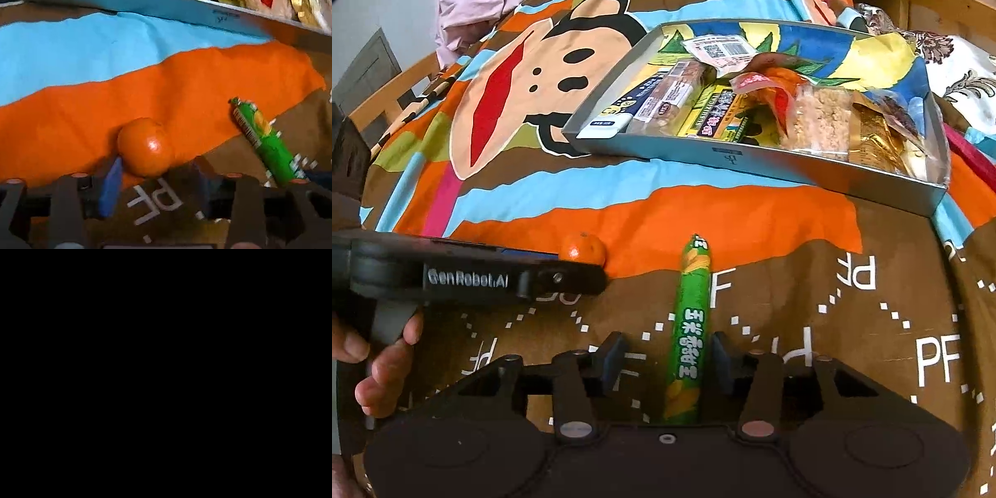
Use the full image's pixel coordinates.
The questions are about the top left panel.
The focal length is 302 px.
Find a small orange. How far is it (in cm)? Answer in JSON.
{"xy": [146, 147], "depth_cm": 14.9}
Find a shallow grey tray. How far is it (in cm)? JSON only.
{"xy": [115, 3], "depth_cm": 22.2}
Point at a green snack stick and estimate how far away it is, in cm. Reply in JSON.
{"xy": [263, 143], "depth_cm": 18.7}
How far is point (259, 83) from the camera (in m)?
0.225
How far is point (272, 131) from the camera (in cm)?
19.2
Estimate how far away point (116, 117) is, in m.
0.176
